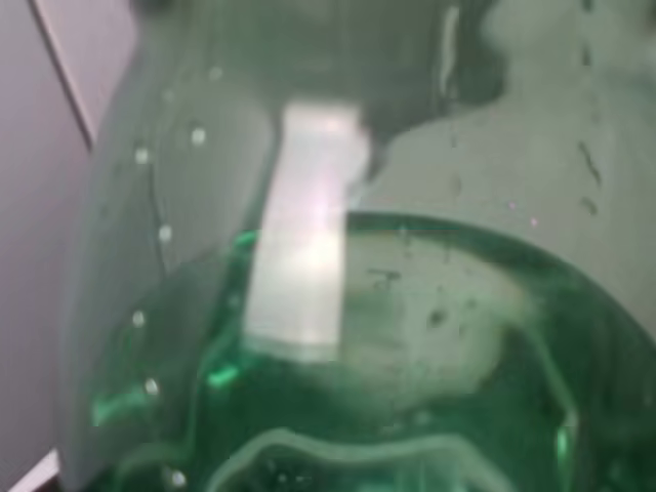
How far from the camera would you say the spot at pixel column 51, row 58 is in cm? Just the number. 38.1
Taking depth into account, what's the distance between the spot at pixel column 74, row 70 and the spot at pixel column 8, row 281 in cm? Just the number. 14.3
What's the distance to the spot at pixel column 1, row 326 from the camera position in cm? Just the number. 38.1
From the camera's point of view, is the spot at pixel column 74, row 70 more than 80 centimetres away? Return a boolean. False
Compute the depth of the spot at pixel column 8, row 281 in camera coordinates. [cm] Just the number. 41.1
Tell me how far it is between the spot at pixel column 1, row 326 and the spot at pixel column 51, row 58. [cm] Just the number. 16.5
